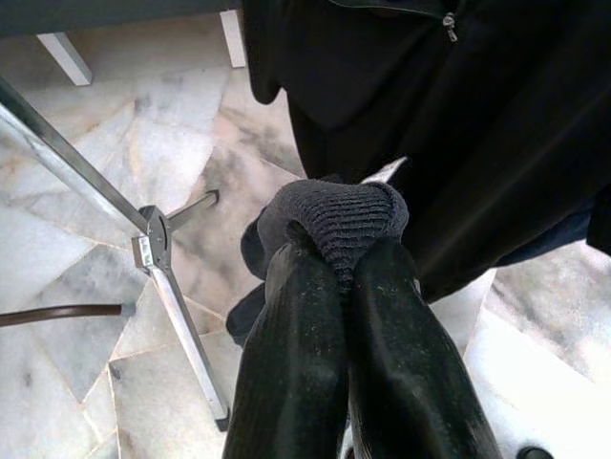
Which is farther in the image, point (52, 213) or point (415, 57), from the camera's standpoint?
point (52, 213)

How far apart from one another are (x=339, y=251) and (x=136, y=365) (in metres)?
0.769

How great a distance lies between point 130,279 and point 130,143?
34.4 cm

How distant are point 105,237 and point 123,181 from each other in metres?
0.140

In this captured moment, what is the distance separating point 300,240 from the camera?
8.1 centimetres

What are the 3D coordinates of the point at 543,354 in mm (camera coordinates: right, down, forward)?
(438, 230, 721)

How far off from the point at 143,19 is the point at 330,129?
23.74 inches

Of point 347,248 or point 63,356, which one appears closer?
point 347,248

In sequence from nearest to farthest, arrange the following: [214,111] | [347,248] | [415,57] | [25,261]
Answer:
[347,248] → [415,57] → [25,261] → [214,111]

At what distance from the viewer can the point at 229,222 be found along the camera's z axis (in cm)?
84.1

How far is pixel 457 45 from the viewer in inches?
9.57

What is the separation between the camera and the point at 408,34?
0.264 m

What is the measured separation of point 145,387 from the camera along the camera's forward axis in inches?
27.86

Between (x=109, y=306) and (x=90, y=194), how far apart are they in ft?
1.418

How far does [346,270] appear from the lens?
73 mm

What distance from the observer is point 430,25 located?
250mm

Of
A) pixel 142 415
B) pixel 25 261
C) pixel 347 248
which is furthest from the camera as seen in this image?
pixel 25 261

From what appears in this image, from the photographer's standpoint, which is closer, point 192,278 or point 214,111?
point 192,278

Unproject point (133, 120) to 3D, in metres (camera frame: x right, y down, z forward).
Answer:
(-0.435, -0.272, 0.959)

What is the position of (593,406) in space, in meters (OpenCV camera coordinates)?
(0.503, 0.311, 0.686)

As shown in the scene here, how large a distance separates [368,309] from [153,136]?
98.6 centimetres

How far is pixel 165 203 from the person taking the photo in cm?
86.3

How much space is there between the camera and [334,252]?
75mm
